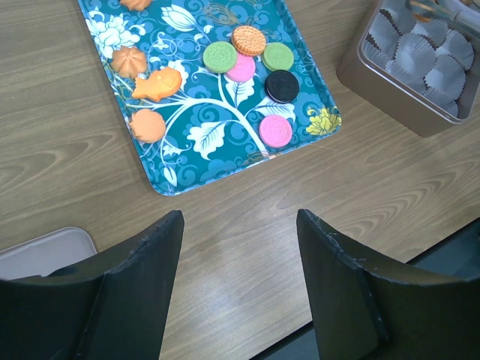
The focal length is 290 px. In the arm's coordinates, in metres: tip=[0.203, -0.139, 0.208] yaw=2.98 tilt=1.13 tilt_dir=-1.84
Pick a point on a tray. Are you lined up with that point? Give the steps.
Tray: pixel (212, 142)
Where the gripper would land, going straight down: (205, 237)
Offset right in the picture ≈ 0.006 m
Offset up in the picture ≈ 0.116 m
Picture right, in the arm's axes = (cos(yaw), sin(yaw)) = (cos(2.98), sin(2.98)) = (-0.987, 0.161)
Picture up, in the arm's axes = (-sin(yaw), cos(yaw)) = (-0.161, -0.987)
Move = offset right × picture right + offset up × picture up = 0.006 × (-0.987, 0.161) + 0.116 × (-0.161, -0.987) = (-0.025, -0.114) m
Target = tip + move = (0.203, -0.139) + (-0.025, -0.114) = (0.178, -0.253) m
Distance to move = √((-0.025)² + (-0.114)²) = 0.117 m
Lined up (within 0.02 m)? 0.117 ≥ 0.02, so no
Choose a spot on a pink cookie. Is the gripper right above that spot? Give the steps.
Pink cookie: pixel (275, 127)
Where the gripper would land, going straight down: (205, 237)
Offset right in the picture ≈ 0.087 m
Offset up in the picture ≈ 0.139 m
Picture right, in the arm's axes = (cos(yaw), sin(yaw)) = (cos(2.98), sin(2.98)) = (-0.987, 0.161)
Picture up, in the arm's axes = (-sin(yaw), cos(yaw)) = (-0.161, -0.987)
Move = offset right × picture right + offset up × picture up = 0.087 × (-0.987, 0.161) + 0.139 × (-0.161, -0.987) = (-0.108, -0.123) m
Target = tip + move = (0.203, -0.139) + (-0.108, -0.123) = (0.095, -0.262) m
Distance to move = √((-0.108)² + (-0.123)²) = 0.164 m
Lined up (within 0.02 m)? 0.164 ≥ 0.02, so no
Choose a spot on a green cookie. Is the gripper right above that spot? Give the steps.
Green cookie: pixel (220, 54)
Where the gripper would land, going straight down: (205, 237)
Offset right in the picture ≈ 0.013 m
Offset up in the picture ≈ 0.230 m
Picture right, in the arm's axes = (cos(yaw), sin(yaw)) = (cos(2.98), sin(2.98)) = (-0.987, 0.161)
Picture up, in the arm's axes = (-sin(yaw), cos(yaw)) = (-0.161, -0.987)
Move = offset right × picture right + offset up × picture up = 0.013 × (-0.987, 0.161) + 0.230 × (-0.161, -0.987) = (-0.050, -0.225) m
Target = tip + move = (0.203, -0.139) + (-0.050, -0.225) = (0.153, -0.364) m
Distance to move = √((-0.050)² + (-0.225)²) = 0.230 m
Lined up (within 0.02 m)? 0.230 ≥ 0.02, so no
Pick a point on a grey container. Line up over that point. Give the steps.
Grey container: pixel (357, 73)
Where the gripper would land, going straight down: (205, 237)
Offset right in the picture ≈ 0.203 m
Offset up in the picture ≈ 0.223 m
Picture right, in the arm's axes = (cos(yaw), sin(yaw)) = (cos(2.98), sin(2.98)) = (-0.987, 0.161)
Picture up, in the arm's axes = (-sin(yaw), cos(yaw)) = (-0.161, -0.987)
Move = offset right × picture right + offset up × picture up = 0.203 × (-0.987, 0.161) + 0.223 × (-0.161, -0.987) = (-0.236, -0.187) m
Target = tip + move = (0.203, -0.139) + (-0.236, -0.187) = (-0.033, -0.326) m
Distance to move = √((-0.236)² + (-0.187)²) = 0.301 m
Lined up to begin with (within 0.02 m)? 0.301 ≥ 0.02, so no
